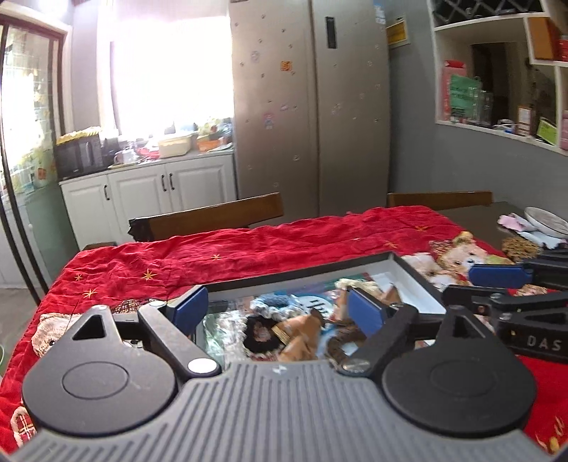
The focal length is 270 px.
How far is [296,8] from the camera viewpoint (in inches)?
41.13

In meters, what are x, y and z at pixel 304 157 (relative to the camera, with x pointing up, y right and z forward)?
(0.369, 0.124, 1.384)

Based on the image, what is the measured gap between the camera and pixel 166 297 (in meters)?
0.383

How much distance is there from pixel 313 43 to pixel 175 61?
3.958 ft

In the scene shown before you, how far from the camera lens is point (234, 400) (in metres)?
0.048

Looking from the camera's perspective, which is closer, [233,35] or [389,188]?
[233,35]

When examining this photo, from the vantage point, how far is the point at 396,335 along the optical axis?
0.242 feet

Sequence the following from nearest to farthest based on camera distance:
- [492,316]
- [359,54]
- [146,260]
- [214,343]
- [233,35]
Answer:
[492,316]
[214,343]
[146,260]
[233,35]
[359,54]

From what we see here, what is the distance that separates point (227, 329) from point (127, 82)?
2235 millimetres

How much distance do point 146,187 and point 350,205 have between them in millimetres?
1327

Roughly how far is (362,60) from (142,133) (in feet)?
5.604

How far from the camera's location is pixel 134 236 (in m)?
0.673

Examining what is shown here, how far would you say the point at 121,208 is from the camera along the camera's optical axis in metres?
1.606

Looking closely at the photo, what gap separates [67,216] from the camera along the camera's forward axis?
160.1 cm

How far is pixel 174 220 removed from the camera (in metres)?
0.709

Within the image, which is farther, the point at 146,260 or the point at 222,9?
the point at 222,9

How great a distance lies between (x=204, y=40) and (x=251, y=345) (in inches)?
86.57

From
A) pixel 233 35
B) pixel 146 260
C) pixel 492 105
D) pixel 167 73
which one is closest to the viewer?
pixel 146 260

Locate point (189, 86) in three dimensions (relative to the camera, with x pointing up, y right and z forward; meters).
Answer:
(1.104, -0.722, 1.792)

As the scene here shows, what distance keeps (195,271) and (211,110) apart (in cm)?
177.5

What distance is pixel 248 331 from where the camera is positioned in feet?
0.909

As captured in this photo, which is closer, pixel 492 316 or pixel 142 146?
pixel 492 316

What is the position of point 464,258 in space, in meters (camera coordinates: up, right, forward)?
(-0.064, 0.358, 0.423)
